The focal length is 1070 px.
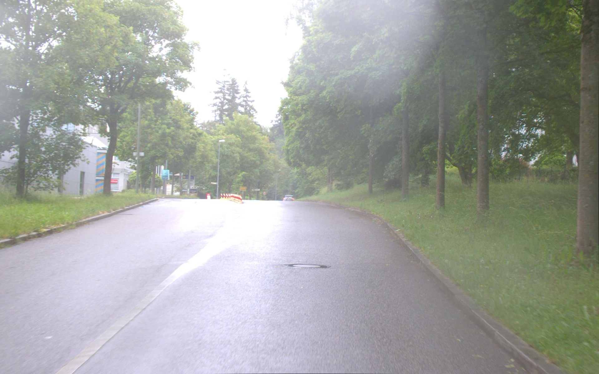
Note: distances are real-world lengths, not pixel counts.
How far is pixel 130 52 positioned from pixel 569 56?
25712mm

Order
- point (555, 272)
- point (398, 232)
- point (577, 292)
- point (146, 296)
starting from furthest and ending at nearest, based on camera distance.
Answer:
1. point (398, 232)
2. point (555, 272)
3. point (146, 296)
4. point (577, 292)

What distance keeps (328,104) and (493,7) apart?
32.9 meters

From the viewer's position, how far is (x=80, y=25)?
135 feet

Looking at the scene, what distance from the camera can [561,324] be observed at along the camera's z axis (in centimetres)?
922

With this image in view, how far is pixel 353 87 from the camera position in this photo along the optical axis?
154 feet

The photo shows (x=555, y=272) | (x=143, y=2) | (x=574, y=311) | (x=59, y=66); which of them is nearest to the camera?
(x=574, y=311)

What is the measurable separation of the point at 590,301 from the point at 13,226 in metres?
14.2

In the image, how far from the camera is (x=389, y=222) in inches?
1204

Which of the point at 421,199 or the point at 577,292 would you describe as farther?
the point at 421,199

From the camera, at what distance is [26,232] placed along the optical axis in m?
22.1

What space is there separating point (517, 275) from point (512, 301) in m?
2.91

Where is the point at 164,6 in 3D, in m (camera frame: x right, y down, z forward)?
(-6.35, -8.40, 51.19)

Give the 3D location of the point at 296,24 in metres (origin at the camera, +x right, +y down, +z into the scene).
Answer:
(-0.06, -9.61, 65.26)

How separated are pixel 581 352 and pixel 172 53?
43.3m

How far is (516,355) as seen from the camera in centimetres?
879

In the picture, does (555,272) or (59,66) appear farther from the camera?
(59,66)

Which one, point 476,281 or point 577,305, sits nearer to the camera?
point 577,305

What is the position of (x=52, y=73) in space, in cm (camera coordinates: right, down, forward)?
(-872, -388, 3809)

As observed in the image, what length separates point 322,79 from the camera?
55051 millimetres

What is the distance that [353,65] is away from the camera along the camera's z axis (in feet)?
143

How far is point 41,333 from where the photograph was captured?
9.50m

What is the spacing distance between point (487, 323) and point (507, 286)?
1987mm
